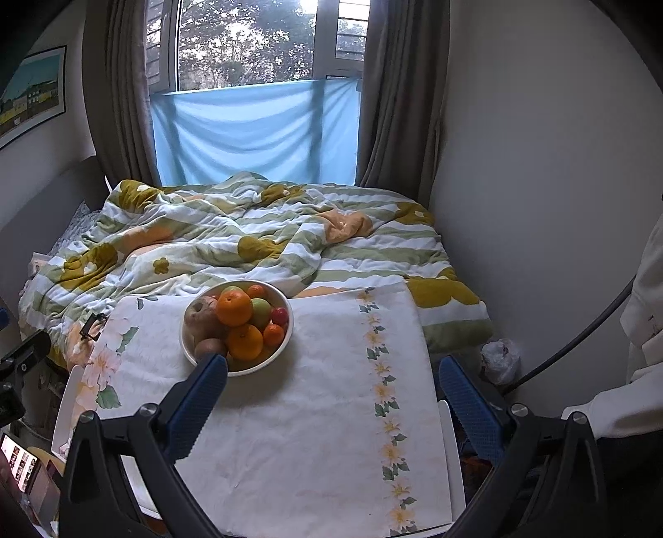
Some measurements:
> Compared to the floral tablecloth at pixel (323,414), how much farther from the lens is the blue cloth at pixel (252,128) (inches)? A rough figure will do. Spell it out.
thirty-seven inches
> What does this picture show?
It shows a bedroom with a bowl of fruit on a cloth-covered table in front of an unmade bed, seen from between two dark gripper arms.
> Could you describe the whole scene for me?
A bowl of mixed fruit sits on a table covered with a white cloth printed with flowers, with two dark gripper arms reaching in from the near edge. Behind the table is a bed with a rumpled green, white and mustard floral cover. At the back, a window with grey curtains has a light blue cloth hung across its lower part, and a framed picture hangs on the left wall.
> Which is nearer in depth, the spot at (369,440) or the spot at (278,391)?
the spot at (369,440)
